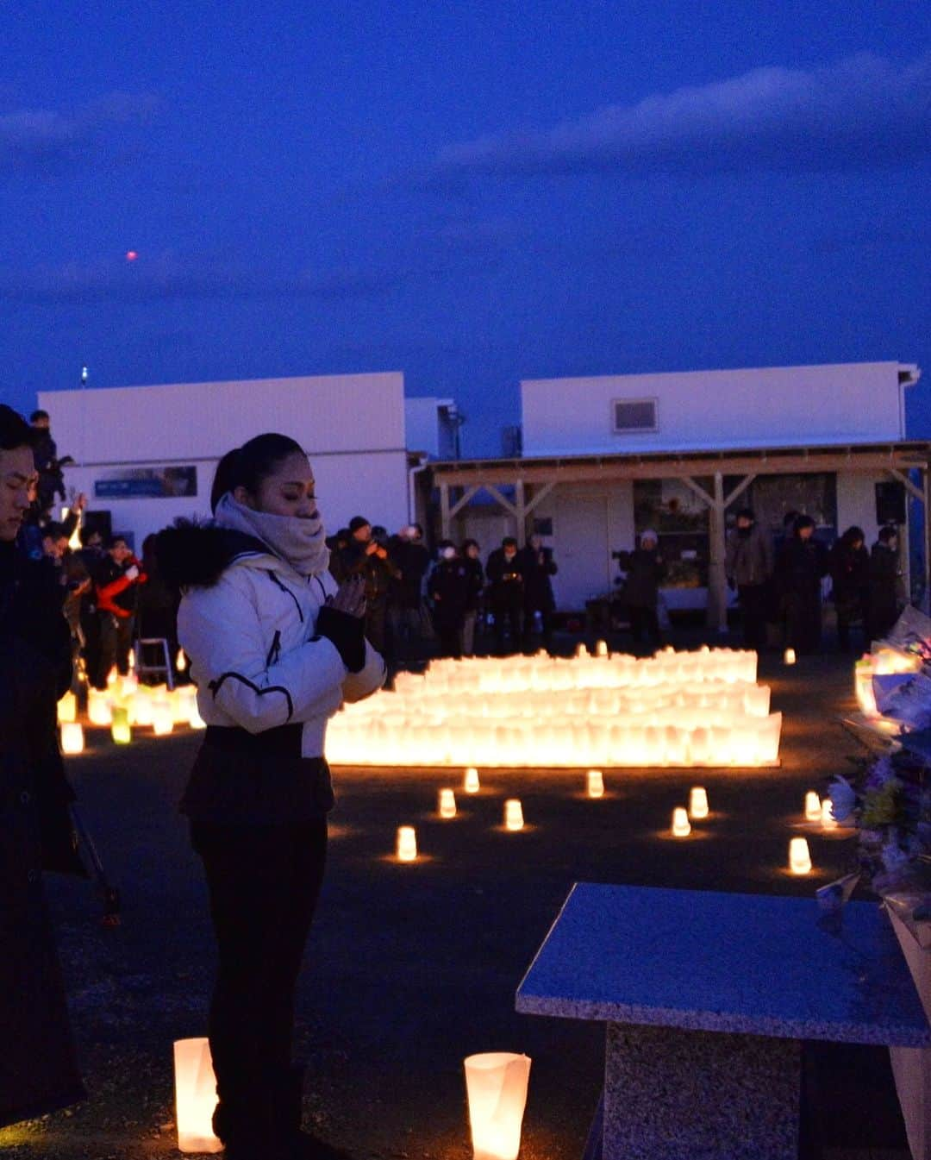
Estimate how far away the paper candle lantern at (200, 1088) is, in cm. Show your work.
Edges: (191, 1038), (199, 1154)
Real size ≈ 35.7 cm
Apparent size = √((199 - 191)² + (1154 - 1038)²) = 116 px
Focal length ≈ 1450 px
Depth = focal length × real size / apparent size = 1450 × 35.7 / 116 = 446.3 cm
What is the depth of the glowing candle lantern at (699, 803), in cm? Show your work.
Edges: (696, 786), (700, 820)
Real size ≈ 22.1 cm
Apparent size = √((700 - 696)² + (820 - 786)²) = 34 px
Depth = focal length × real size / apparent size = 1450 × 22.1 / 34 = 942.5 cm
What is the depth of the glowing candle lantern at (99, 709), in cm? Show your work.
Edges: (100, 690), (98, 726)
Real size ≈ 38.6 cm
Apparent size = √((100 - 98)² + (726 - 690)²) = 36 px
Depth = focal length × real size / apparent size = 1450 × 38.6 / 36 = 1554.7 cm
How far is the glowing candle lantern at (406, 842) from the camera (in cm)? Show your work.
Edges: (406, 825), (407, 863)
Real size ≈ 21.5 cm
Apparent size = √((407 - 406)² + (863 - 825)²) = 38 px
Depth = focal length × real size / apparent size = 1450 × 21.5 / 38 = 820.4 cm
